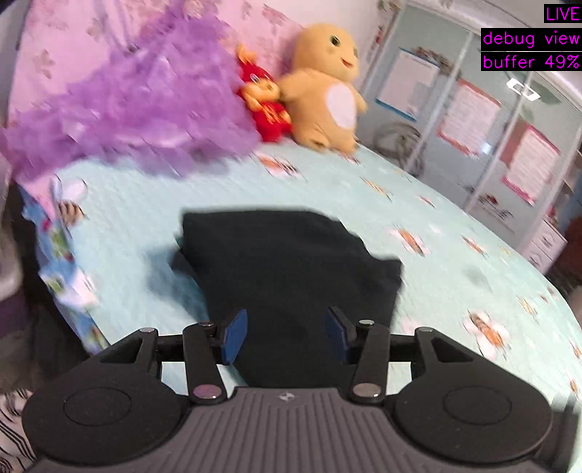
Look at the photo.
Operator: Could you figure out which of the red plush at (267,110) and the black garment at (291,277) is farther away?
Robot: the red plush
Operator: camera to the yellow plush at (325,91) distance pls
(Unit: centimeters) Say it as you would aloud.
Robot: ninety-four centimetres
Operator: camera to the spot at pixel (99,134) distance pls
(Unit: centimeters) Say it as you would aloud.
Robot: thirty-six centimetres
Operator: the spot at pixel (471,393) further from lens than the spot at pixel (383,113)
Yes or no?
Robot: no
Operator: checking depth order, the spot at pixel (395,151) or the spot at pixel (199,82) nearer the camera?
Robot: the spot at pixel (199,82)
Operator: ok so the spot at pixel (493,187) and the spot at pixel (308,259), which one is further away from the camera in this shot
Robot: the spot at pixel (493,187)
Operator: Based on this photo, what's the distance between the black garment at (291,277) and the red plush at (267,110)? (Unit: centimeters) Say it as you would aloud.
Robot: sixty-eight centimetres
